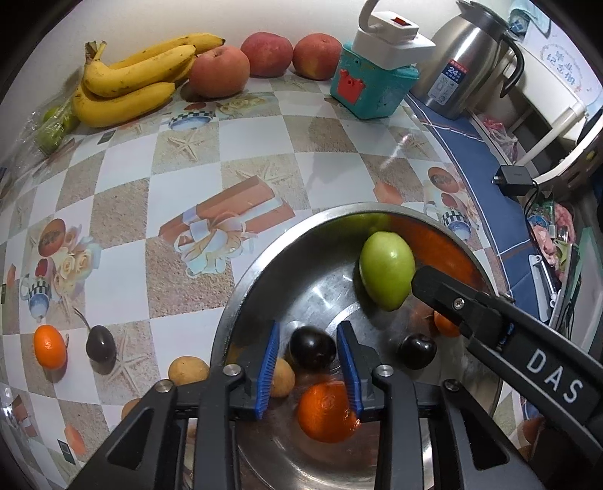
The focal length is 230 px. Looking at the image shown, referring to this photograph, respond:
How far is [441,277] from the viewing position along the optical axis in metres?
0.106

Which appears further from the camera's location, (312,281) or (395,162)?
(395,162)

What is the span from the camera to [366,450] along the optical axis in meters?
0.130

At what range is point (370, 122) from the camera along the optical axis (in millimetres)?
241

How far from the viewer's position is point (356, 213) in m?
0.150

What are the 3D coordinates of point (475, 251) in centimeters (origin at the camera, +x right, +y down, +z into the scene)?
(19.2, -1.6, 21.0)

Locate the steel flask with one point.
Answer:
[464,64]

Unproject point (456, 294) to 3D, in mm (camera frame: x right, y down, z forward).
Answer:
(71, 14, 92)

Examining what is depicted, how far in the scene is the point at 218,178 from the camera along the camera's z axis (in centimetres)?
17.4

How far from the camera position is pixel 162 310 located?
0.137 m

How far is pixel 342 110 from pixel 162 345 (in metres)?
0.305

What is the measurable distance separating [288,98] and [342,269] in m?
0.219

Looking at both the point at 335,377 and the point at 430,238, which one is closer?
the point at 335,377

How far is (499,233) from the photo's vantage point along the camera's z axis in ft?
0.773

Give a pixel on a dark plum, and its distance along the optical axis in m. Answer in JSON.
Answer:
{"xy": [312, 348], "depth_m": 0.125}

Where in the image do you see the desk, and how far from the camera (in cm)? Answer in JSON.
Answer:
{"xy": [124, 241], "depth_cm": 14.3}

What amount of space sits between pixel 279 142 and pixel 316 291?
0.471ft

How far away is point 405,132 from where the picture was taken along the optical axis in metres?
0.251

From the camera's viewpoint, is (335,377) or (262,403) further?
(335,377)

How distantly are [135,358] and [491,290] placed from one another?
0.961 feet

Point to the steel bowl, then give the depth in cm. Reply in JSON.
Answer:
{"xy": [241, 302], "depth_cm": 11.9}
